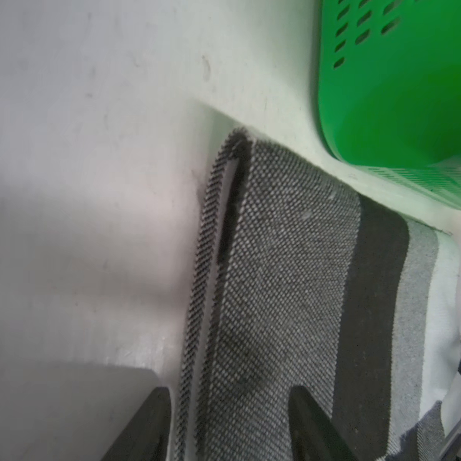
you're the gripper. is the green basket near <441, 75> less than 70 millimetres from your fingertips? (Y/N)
N.

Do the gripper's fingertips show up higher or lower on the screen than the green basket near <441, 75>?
Lower.

